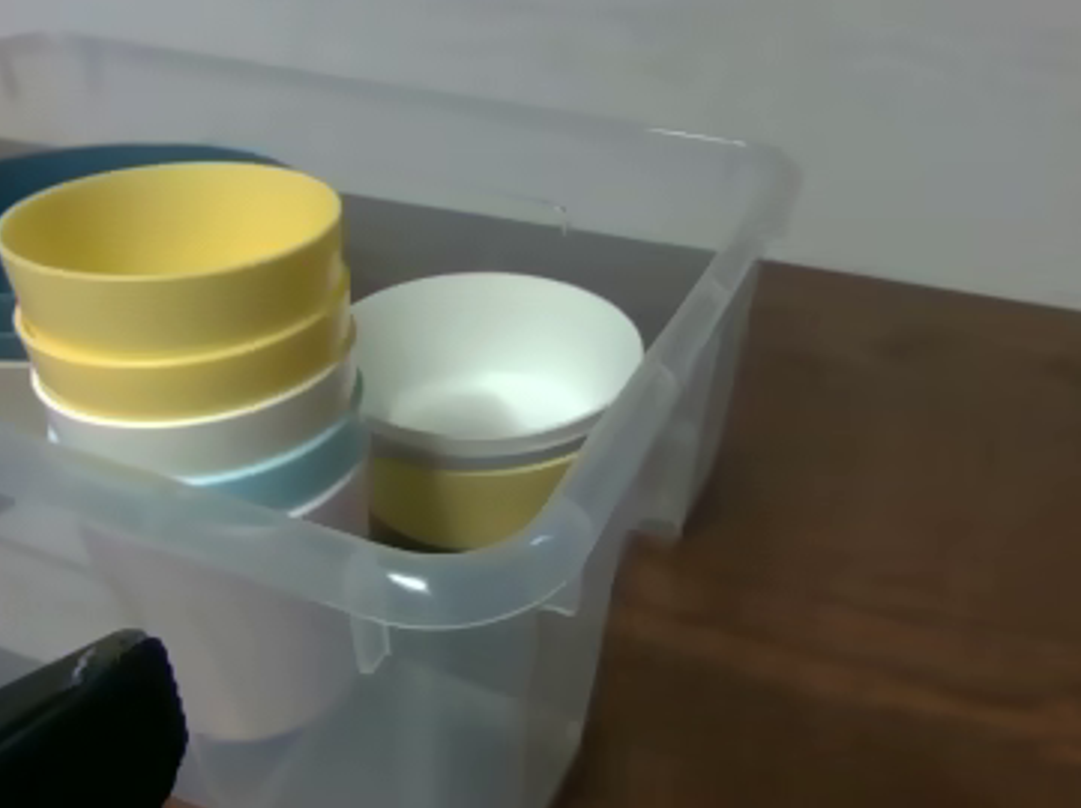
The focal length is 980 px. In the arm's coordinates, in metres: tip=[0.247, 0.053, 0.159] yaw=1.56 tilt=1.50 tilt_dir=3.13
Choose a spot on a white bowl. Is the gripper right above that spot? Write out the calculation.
White bowl: at (489, 390)
Going straight down, the gripper lands: below the picture
Error right in the picture ≈ -0.056 m
Error up in the picture ≈ 0.270 m
Picture right, in the arm's axes = (cos(yaw), sin(yaw)) = (cos(1.56), sin(1.56)) = (0.011, 1.000)
Picture up, in the arm's axes = (-sin(yaw), cos(yaw)) = (-1.000, 0.011)
Move = error right · picture right + error up · picture up = -0.056 · (0.011, 1.000) + 0.270 · (-1.000, 0.011) = (-0.271, -0.053) m
New position = tip + move = (0.247, 0.053) + (-0.271, -0.053) = (-0.024, 0.000) m
Distance to move = √((-0.271)² + (-0.053)²) = 0.276 m
Lined up (within 0.02 m)? 0.276 ≥ 0.02, so no
